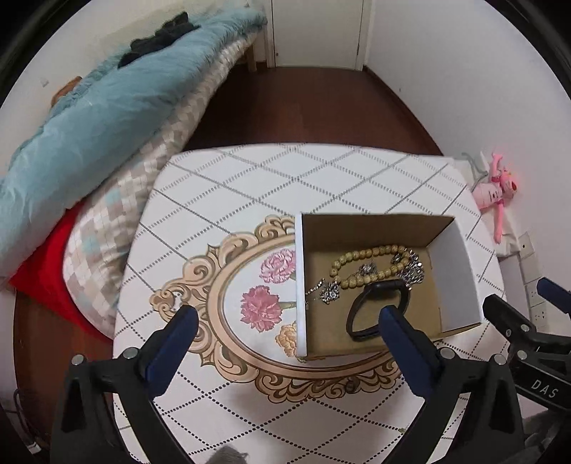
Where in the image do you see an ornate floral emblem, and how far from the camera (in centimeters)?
(257,296), 22.1 centimeters

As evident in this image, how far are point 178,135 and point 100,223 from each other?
0.258 m

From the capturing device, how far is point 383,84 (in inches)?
50.83

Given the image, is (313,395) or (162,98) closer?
(313,395)

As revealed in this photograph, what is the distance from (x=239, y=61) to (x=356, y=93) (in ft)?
3.638

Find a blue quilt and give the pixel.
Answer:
(89, 118)

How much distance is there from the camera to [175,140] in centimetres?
38.5

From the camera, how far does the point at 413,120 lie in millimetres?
1050

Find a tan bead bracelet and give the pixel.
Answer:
(360, 257)

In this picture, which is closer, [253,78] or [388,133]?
[388,133]

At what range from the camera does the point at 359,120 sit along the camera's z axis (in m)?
1.092

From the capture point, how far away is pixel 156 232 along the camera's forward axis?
0.846ft

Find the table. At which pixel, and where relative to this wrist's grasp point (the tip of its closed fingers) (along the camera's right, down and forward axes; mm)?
(250, 178), offset (-51, -124, 164)

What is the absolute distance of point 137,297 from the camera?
217mm

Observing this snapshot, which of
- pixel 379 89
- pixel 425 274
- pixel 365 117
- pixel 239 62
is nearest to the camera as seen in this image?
pixel 425 274

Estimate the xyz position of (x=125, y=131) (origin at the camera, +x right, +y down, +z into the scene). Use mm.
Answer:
(-275, -189, 259)

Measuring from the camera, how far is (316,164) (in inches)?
12.08

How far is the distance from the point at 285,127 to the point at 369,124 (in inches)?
19.41

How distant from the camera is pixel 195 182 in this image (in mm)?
296

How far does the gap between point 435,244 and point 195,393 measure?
31.5cm

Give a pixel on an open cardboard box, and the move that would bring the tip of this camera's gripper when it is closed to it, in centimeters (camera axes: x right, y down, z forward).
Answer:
[453,264], offset (17.9, -1.1, 5.4)

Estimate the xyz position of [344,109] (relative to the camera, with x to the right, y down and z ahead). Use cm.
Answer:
(35.7, -83.0, 115.1)

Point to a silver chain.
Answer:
(412, 268)
